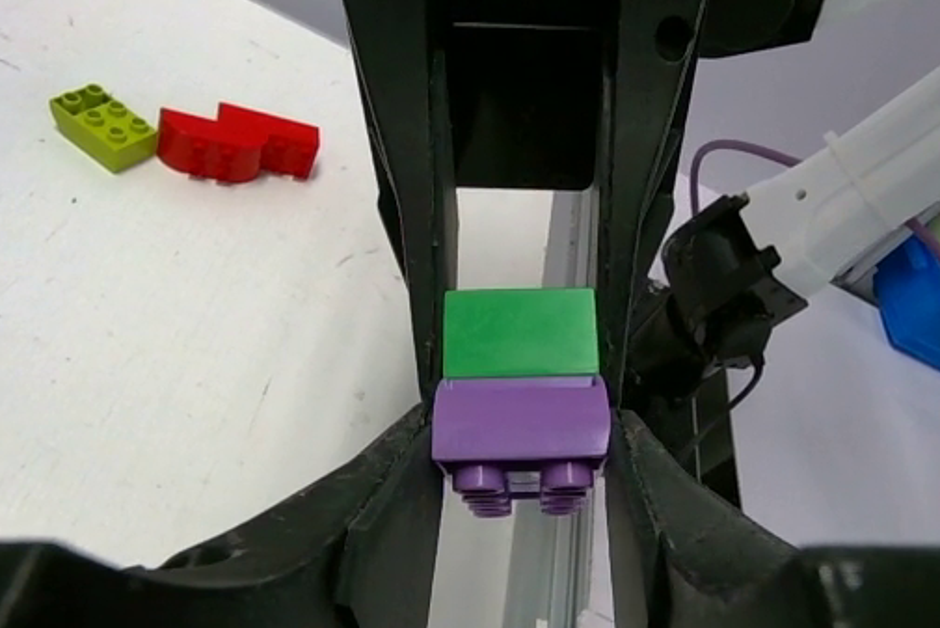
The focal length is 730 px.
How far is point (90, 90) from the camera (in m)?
0.431
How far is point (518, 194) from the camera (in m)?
0.615
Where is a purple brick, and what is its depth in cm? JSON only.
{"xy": [520, 418], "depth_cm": 13.1}
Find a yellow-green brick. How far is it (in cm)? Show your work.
Location: (103, 125)
Opposite edges: (83, 152), (120, 103)
Apparent span = sqrt((120 - 83)**2 + (152 - 103)**2) = 61 px
Physical span ~ 3.6 cm
Depth = focal length * physical span / apparent span = 730 * 3.6 / 61 = 43.1 cm
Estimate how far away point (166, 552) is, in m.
0.327
